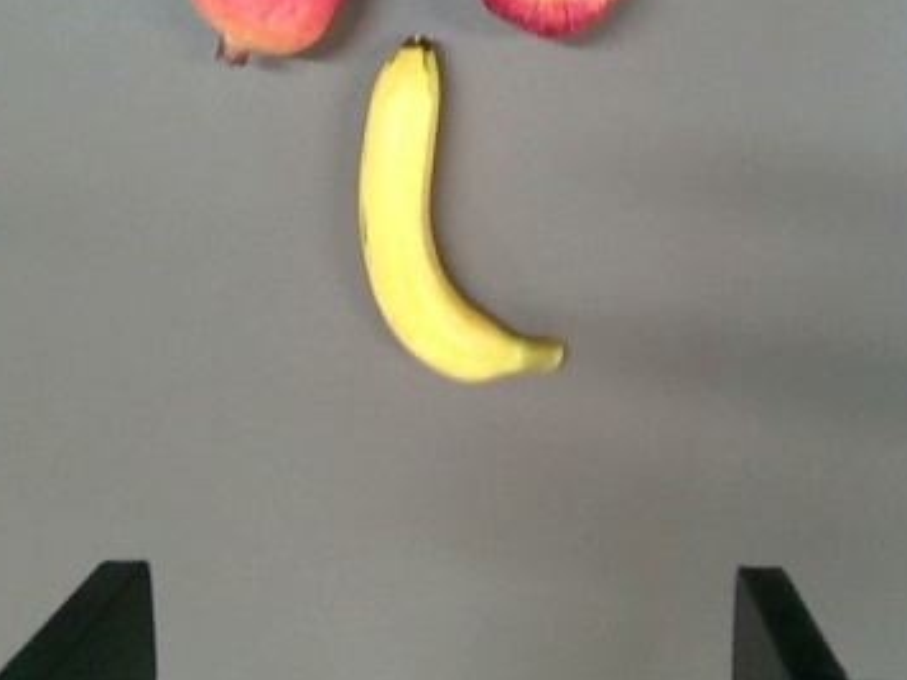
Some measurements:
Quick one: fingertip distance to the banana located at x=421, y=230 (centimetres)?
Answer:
35.9 centimeters
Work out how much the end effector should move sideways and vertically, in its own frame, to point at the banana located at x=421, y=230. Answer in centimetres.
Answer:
3.4 centimeters to the left; 3.9 centimeters up
